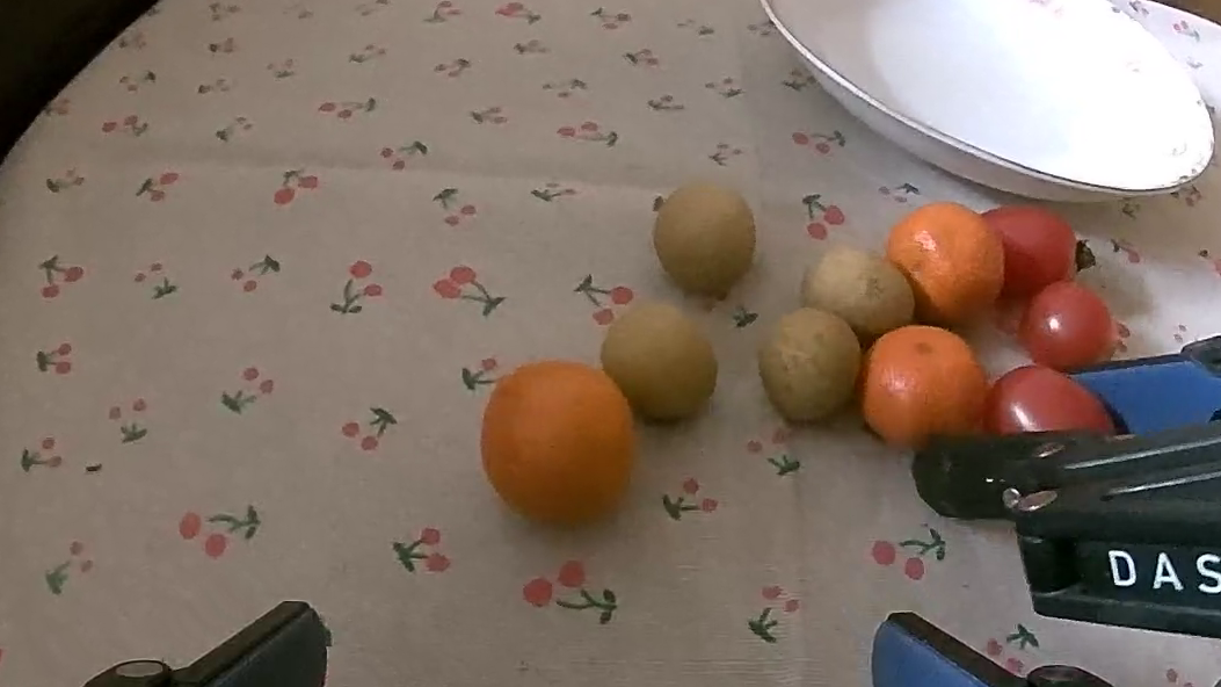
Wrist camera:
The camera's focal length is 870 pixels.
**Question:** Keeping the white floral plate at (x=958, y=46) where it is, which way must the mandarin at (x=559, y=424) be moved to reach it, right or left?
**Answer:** right

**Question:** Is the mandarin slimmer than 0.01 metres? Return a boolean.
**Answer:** False

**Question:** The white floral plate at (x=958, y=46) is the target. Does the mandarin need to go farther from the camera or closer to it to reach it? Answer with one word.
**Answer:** farther

